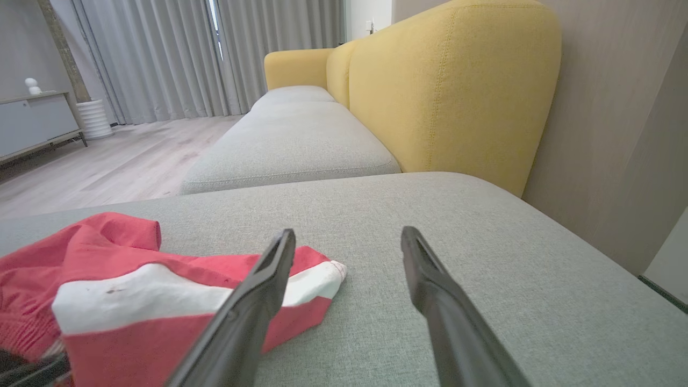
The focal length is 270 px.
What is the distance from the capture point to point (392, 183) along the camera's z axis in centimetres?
46.5

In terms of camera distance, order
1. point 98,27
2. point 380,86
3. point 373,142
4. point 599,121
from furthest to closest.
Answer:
point 98,27
point 380,86
point 373,142
point 599,121

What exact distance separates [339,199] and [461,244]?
0.594 feet

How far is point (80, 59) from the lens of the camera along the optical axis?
2.711m

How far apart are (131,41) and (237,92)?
1.227 meters

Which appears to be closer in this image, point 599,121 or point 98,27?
point 599,121

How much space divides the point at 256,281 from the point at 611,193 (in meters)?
0.713

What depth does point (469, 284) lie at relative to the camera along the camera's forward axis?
248 millimetres

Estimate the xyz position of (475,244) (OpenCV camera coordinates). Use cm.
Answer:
(14.8, 3.4, 29.8)

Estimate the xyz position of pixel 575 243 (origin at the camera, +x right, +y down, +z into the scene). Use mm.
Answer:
(278, 34, 310)

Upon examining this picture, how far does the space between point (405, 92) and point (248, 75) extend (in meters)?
3.195

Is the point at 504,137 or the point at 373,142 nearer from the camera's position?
the point at 504,137

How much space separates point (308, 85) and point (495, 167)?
2357mm

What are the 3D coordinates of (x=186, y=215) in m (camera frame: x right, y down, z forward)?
(-0.219, 0.001, 0.366)

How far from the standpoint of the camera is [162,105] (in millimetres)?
3226

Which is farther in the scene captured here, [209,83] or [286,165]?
[209,83]

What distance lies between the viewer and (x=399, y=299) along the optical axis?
233 millimetres

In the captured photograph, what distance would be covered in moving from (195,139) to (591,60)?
2.618 m

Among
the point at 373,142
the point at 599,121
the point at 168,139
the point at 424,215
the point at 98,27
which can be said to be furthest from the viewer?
the point at 98,27

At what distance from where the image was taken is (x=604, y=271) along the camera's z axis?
10.45 inches

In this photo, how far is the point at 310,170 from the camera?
0.646m

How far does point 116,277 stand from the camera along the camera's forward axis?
0.472 feet

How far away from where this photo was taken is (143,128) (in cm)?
288.4
